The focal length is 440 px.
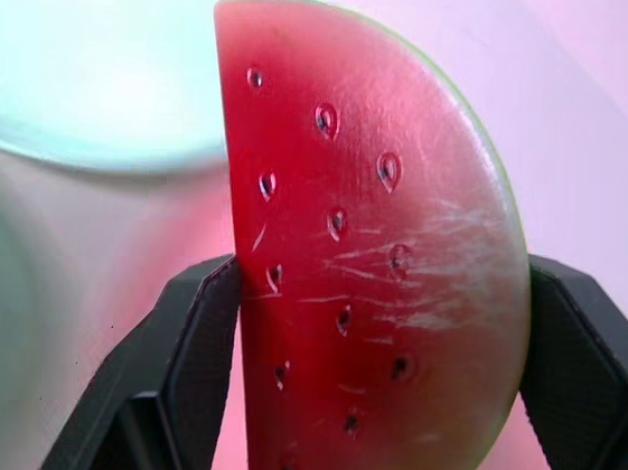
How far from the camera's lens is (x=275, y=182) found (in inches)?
3.51

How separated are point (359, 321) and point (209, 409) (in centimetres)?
3.0

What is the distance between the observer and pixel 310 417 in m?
0.086

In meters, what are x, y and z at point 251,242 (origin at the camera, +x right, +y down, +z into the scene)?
(-0.013, 0.002, 0.093)

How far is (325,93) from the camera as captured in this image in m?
0.083

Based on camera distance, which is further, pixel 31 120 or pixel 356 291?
pixel 31 120

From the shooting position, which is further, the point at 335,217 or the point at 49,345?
the point at 49,345

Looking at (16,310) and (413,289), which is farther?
(16,310)

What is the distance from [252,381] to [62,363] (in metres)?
0.091

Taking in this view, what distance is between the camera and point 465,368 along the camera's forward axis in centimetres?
7.4

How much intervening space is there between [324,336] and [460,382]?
2.6 cm

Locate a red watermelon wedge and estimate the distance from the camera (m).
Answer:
[362,251], 0.080 m

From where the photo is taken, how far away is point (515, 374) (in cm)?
7.3

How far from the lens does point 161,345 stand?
66 millimetres

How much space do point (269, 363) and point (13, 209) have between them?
0.403ft

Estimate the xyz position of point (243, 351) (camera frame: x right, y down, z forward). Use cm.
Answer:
(-1.5, 2.5, 9.4)

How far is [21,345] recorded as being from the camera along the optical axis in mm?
145

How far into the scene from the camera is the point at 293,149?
3.41 inches
